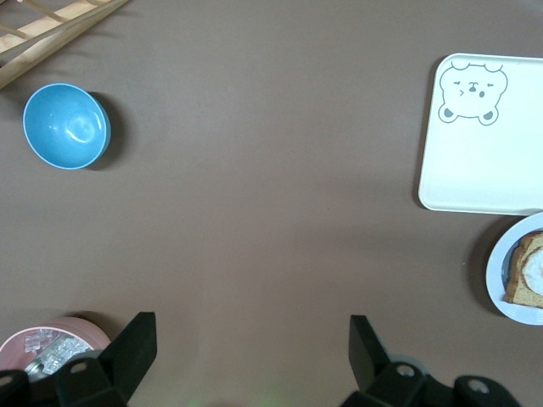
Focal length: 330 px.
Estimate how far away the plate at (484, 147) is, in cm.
56.5
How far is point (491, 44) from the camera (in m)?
0.545
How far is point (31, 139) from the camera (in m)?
0.535
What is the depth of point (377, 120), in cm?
57.1
